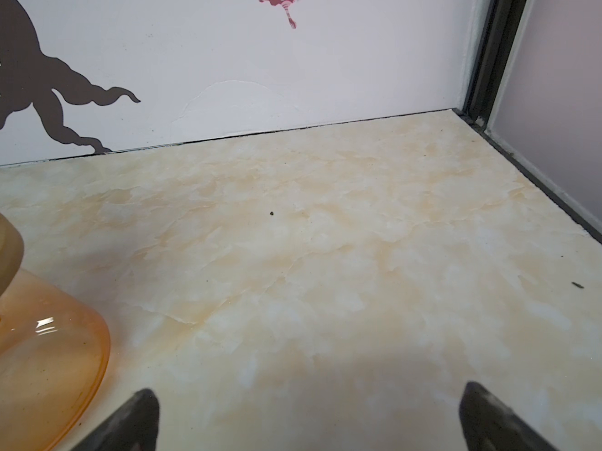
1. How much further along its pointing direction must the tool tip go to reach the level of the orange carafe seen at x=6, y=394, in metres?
About 0.068 m along the axis.
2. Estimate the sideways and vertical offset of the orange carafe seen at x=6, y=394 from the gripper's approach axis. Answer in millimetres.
Move 188 mm to the left and 88 mm down.
